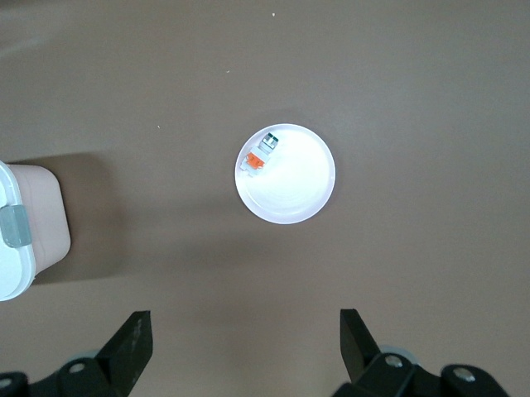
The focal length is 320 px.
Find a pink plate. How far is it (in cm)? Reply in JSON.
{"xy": [294, 190], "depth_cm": 60.6}
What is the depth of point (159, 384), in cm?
68.3
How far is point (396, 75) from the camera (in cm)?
57.1
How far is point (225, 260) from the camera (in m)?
0.64
